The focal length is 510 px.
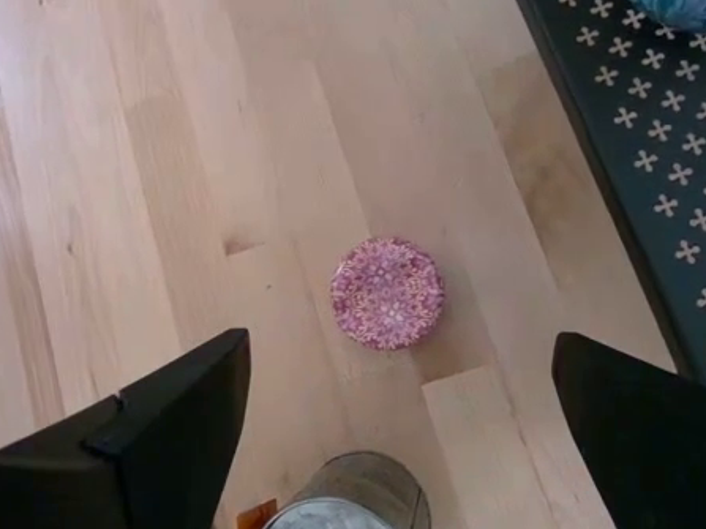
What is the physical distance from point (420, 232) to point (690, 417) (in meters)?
0.249

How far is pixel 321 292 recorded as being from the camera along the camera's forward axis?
0.322m

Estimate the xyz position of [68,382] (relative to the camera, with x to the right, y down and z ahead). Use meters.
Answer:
(-0.193, 0.081, 0.349)

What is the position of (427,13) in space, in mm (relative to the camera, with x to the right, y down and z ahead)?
(48, -164, 333)

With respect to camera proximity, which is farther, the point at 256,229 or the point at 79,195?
the point at 79,195

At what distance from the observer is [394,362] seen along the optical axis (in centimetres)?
30.7

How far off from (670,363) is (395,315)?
15.6 cm

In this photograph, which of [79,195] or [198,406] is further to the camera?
[79,195]

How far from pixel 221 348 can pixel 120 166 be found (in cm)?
31.4

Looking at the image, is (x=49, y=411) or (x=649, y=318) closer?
(x=649, y=318)

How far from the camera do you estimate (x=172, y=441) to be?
71mm

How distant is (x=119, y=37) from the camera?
377 mm

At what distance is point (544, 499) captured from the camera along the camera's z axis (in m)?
0.281

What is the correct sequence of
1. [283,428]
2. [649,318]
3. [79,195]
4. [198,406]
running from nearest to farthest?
[198,406], [649,318], [283,428], [79,195]

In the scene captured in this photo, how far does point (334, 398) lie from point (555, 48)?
222mm

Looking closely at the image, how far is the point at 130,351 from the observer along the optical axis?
342mm

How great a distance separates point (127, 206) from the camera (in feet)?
1.170

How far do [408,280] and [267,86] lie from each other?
0.173 metres

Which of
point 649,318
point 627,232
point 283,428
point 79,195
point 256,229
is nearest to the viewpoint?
point 627,232

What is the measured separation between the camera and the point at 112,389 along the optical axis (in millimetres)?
341

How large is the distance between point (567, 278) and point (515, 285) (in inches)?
1.16

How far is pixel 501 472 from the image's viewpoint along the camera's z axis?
0.287 meters

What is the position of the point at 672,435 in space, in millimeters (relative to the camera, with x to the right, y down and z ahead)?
(45, 24, 72)
